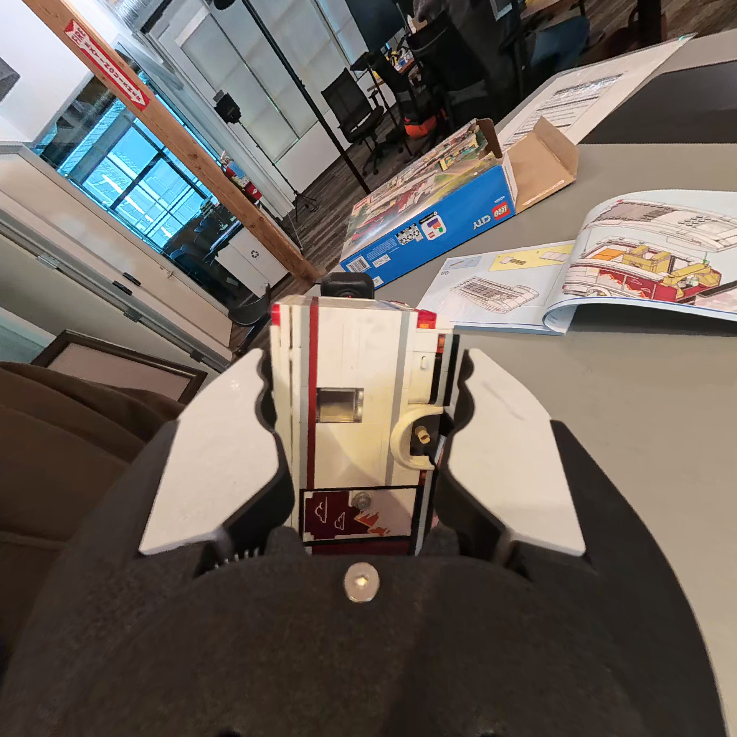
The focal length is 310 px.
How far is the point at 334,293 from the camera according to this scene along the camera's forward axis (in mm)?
255

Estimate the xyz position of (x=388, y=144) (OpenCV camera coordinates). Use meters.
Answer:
(0.288, -3.202, 4.420)

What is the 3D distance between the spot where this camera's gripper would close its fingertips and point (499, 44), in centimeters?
238.7

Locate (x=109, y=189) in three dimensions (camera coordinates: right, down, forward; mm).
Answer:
(-3370, -2339, 4030)

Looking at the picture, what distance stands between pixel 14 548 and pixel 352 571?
27.6 centimetres

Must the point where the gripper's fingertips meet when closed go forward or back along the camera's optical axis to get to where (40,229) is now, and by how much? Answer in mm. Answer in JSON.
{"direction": "forward", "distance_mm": 2230}

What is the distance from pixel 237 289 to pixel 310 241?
4.802ft

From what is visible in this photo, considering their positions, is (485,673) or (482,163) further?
(482,163)

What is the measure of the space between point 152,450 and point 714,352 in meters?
0.33

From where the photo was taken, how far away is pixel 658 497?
190 millimetres

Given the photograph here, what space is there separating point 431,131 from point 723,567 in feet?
14.46

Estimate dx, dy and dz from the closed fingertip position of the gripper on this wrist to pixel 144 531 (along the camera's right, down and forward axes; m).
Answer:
(-0.043, 0.041, -0.083)

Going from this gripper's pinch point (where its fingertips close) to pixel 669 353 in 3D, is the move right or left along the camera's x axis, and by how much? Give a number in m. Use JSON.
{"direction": "right", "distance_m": 0.225}

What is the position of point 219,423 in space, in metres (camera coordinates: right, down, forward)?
(-0.041, 0.015, 0.086)

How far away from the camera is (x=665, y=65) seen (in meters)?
0.43

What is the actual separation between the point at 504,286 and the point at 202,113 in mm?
6180

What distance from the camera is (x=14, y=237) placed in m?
2.30

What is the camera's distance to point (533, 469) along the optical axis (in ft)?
0.24

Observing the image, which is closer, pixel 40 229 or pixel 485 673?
pixel 485 673

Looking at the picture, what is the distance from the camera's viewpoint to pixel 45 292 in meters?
2.39

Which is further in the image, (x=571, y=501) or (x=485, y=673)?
(x=571, y=501)

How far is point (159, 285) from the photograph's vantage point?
130.41 inches

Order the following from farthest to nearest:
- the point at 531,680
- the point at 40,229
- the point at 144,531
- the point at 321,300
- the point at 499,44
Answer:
the point at 40,229, the point at 499,44, the point at 321,300, the point at 144,531, the point at 531,680

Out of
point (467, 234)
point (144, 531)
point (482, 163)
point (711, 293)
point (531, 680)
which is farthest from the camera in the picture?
point (467, 234)

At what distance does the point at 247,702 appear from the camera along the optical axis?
1.52 inches

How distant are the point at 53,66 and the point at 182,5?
2.88 m

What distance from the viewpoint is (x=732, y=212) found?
237mm
